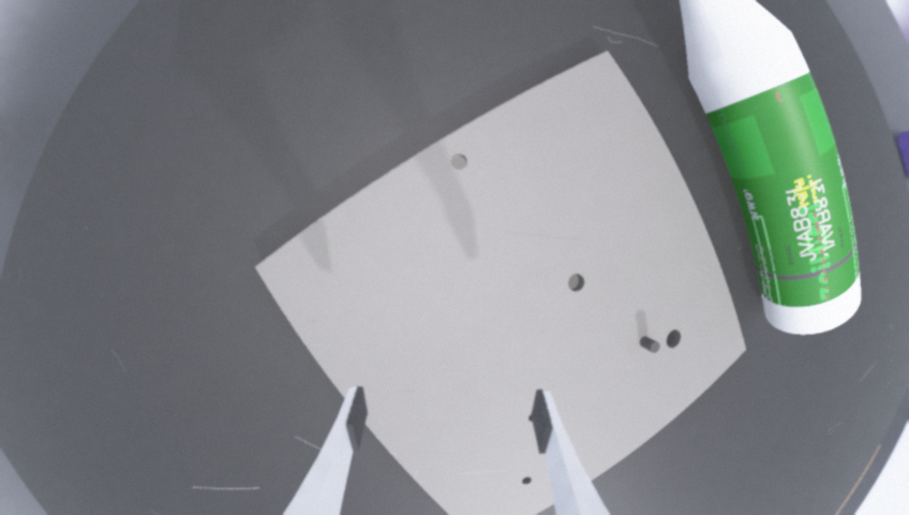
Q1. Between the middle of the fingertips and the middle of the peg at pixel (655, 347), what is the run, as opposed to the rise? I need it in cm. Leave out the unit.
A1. 8.6

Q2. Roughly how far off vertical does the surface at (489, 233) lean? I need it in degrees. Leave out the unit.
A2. 90

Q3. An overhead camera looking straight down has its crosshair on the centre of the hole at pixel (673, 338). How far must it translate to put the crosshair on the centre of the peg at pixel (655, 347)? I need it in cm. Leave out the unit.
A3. 1.7

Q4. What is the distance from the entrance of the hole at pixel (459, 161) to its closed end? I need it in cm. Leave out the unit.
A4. 0.4

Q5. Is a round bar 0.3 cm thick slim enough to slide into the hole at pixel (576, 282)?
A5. yes

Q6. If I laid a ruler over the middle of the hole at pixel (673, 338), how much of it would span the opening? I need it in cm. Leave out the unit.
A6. 0.9

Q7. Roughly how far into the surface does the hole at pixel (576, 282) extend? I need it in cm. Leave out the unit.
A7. 0.6

